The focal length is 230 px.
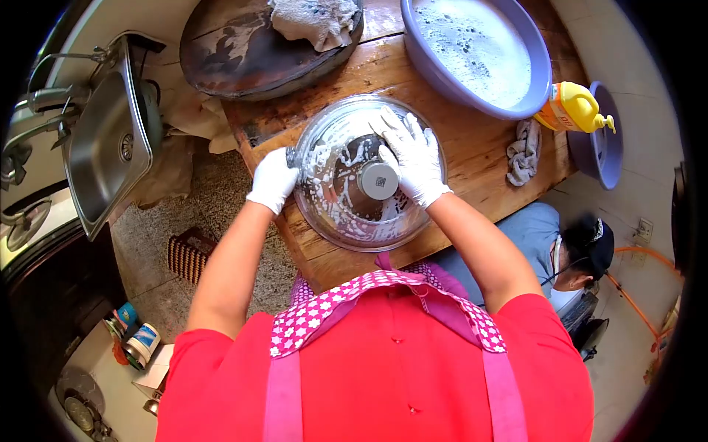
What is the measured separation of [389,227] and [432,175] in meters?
0.13

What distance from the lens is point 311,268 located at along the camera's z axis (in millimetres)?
519

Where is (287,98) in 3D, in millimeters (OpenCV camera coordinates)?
(-118, -250, 411)

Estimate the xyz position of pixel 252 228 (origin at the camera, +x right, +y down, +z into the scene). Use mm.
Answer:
(-134, 14, 310)

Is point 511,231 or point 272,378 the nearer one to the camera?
point 272,378

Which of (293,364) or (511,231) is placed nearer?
(293,364)

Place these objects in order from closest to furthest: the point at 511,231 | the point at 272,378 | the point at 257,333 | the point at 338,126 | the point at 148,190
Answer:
the point at 272,378 → the point at 257,333 → the point at 338,126 → the point at 511,231 → the point at 148,190

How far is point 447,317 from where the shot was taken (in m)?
0.17

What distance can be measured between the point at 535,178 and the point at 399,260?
462 millimetres

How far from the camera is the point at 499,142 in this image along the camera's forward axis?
0.43m

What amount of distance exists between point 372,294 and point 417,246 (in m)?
0.32

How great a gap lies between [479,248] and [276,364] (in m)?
0.28

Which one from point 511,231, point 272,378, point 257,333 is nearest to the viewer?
point 272,378

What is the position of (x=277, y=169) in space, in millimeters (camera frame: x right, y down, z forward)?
(-114, -85, 369)

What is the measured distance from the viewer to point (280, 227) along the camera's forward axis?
490 millimetres

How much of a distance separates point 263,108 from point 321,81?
132 millimetres

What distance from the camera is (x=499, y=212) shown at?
1.593 feet

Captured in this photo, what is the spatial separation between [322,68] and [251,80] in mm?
132

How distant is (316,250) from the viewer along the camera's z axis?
0.50 m

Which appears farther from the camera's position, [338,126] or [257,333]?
[338,126]

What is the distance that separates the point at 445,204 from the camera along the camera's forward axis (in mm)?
327

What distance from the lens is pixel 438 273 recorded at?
1.986 ft

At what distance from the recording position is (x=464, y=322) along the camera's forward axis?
15.9 centimetres
